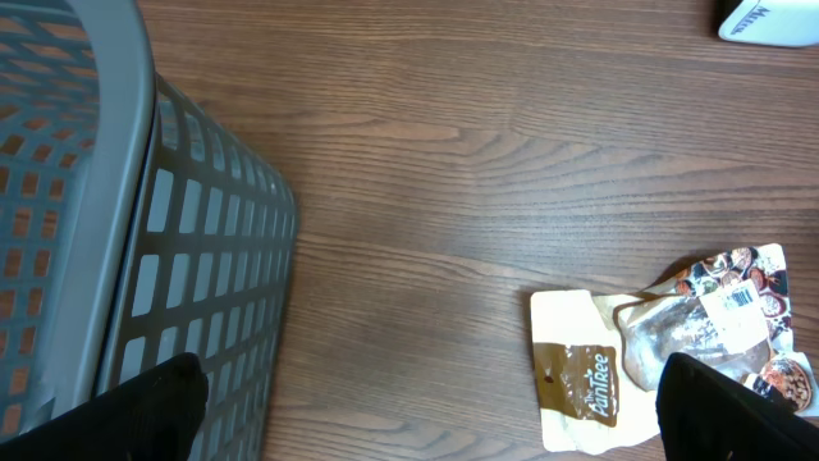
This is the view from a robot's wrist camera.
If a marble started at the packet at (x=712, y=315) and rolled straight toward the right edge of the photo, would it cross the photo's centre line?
no

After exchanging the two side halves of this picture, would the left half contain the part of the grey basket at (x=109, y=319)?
no

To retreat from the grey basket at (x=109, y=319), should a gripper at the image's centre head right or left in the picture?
right

